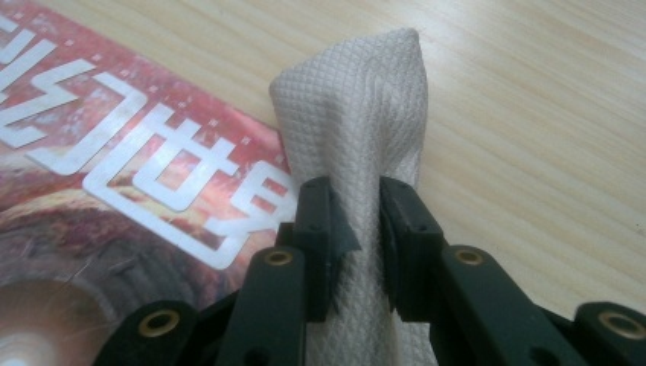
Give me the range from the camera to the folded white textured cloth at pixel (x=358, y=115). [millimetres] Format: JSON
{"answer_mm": 87}
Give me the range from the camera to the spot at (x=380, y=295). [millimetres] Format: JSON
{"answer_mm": 79}
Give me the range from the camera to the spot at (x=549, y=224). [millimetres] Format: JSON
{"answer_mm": 135}
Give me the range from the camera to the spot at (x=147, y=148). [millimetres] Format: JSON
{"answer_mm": 118}
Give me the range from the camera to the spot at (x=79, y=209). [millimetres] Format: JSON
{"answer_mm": 107}
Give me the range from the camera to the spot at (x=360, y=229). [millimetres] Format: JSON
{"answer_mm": 81}
